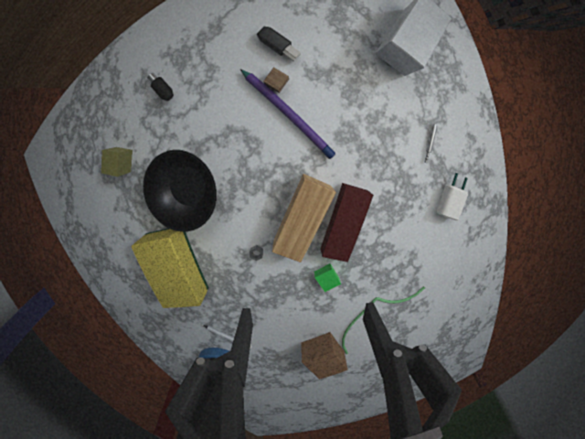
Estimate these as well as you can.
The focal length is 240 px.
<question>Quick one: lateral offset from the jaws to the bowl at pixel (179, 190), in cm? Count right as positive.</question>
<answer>-14.3</answer>
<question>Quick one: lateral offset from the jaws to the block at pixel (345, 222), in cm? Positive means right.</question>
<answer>+5.2</answer>
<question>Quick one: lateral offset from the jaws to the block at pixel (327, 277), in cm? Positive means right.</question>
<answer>+3.7</answer>
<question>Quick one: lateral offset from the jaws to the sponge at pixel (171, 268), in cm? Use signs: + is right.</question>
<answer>-15.5</answer>
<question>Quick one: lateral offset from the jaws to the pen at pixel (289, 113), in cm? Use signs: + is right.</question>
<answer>-1.0</answer>
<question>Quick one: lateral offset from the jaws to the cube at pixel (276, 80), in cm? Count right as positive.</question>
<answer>-2.3</answer>
